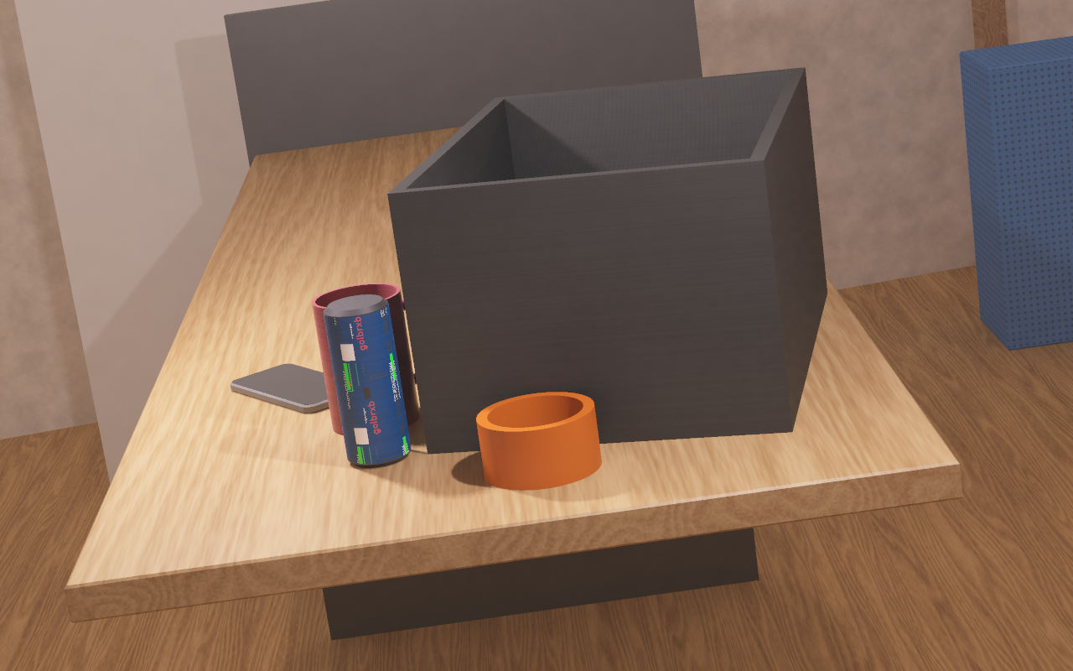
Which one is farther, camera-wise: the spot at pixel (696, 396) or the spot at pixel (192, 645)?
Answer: spot at pixel (192, 645)
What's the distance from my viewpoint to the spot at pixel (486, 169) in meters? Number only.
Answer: 1.98
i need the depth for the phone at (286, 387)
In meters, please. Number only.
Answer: 1.98
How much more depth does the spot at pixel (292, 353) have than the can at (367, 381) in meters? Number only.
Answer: 0.39
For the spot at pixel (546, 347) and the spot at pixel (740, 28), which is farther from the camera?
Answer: spot at pixel (740, 28)
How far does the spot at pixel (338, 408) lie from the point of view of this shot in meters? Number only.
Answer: 1.84
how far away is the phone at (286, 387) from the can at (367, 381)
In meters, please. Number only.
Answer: 0.27
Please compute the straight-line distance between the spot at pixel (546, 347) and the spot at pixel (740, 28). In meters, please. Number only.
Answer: 3.19
